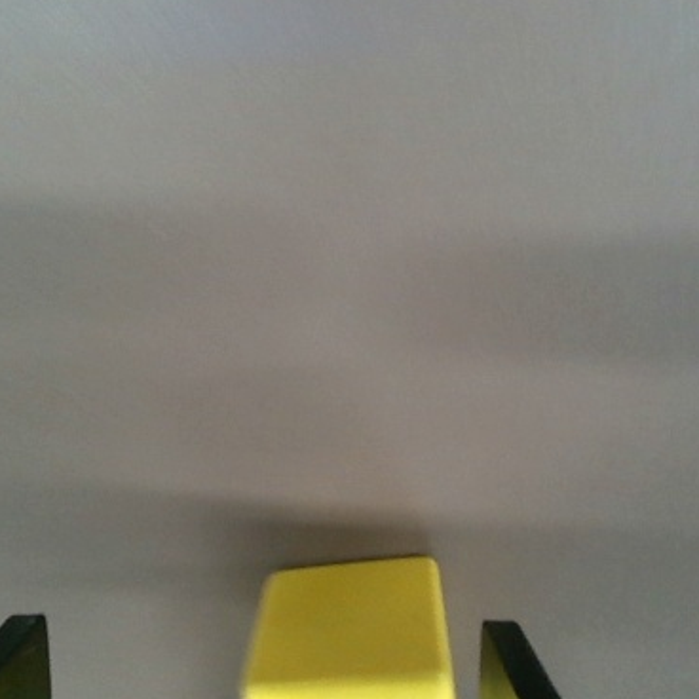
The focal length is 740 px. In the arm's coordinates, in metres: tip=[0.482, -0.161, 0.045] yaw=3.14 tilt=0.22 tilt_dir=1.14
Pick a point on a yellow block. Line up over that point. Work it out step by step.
Yellow block: pixel (356, 688)
Spot straight below the gripper: (297, 522)
Error right in the picture ≈ 0.019 m
Error up in the picture ≈ -0.016 m
Picture right, in the arm's axes = (cos(yaw), sin(yaw)) = (cos(3.14), sin(3.14)) = (-1.000, 0.002)
Picture up, in the arm's axes = (-sin(yaw), cos(yaw)) = (-0.002, -1.000)
Move = error right × picture right + error up × picture up = 0.019 × (-1.000, 0.002) + (-0.016) × (-0.002, -1.000) = (-0.019, 0.016) m
Goal = tip + move = (0.482, -0.161) + (-0.019, 0.016) = (0.463, -0.145) m
Length of the move = √((-0.019)² + 0.016²) = 0.025 m
Already lined up (within 0.02 m)? 0.025 ≥ 0.02, so no
